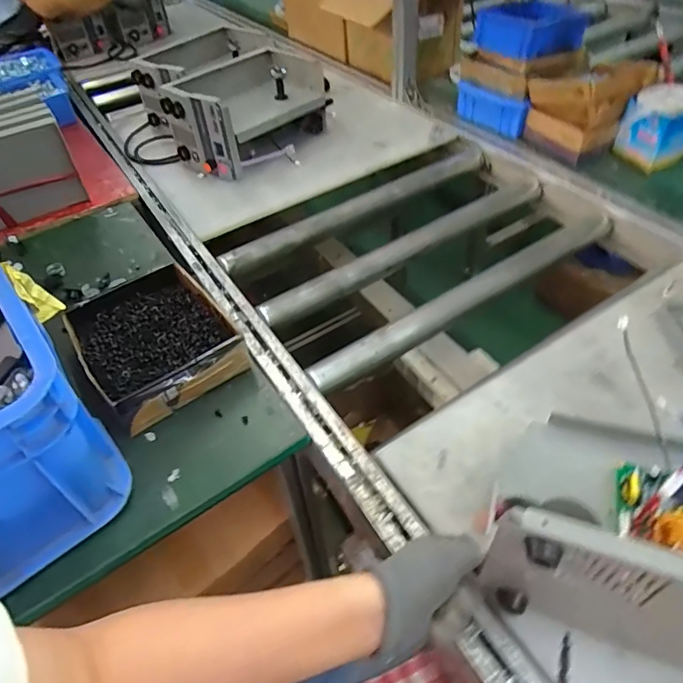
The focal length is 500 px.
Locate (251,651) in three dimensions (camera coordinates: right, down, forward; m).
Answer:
(-0.061, 0.208, 0.349)

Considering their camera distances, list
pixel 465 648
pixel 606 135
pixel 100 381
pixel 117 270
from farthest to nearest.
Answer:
pixel 606 135, pixel 117 270, pixel 100 381, pixel 465 648

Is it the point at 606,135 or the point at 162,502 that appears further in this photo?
the point at 606,135

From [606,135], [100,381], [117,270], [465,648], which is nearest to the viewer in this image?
[465,648]

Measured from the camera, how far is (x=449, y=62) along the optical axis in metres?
1.249

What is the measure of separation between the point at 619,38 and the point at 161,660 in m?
1.786

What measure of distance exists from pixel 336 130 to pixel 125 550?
93.4 centimetres

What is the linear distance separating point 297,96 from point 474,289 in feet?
1.904

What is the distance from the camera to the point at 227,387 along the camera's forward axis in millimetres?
621

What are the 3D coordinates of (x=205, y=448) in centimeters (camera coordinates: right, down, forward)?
(-15.5, 12.1, 57.3)

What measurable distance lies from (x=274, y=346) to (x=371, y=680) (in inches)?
15.15

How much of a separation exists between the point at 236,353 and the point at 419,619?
347 mm

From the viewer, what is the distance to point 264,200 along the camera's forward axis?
91.2cm

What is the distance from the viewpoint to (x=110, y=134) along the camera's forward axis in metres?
1.196

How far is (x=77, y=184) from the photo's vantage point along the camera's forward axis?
34.28 inches

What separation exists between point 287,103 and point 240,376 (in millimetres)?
665

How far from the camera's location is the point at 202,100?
86.3cm

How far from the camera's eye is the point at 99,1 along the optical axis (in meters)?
1.298

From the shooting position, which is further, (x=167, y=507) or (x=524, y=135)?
(x=524, y=135)

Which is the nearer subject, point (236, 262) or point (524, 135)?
point (236, 262)

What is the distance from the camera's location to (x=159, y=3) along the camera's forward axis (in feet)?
5.275

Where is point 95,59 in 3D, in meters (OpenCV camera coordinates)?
(-0.776, -0.890, 1.512)

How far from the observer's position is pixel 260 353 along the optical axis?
673 millimetres
